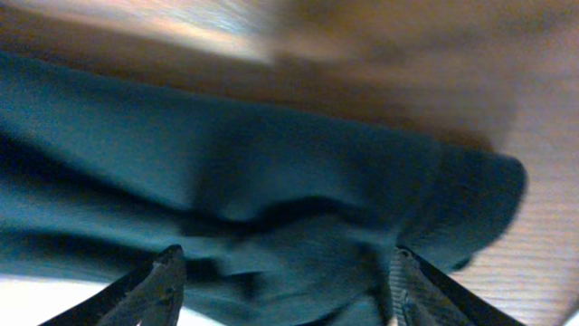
fingertip distance (the fabric at (146,167))	2.3 in
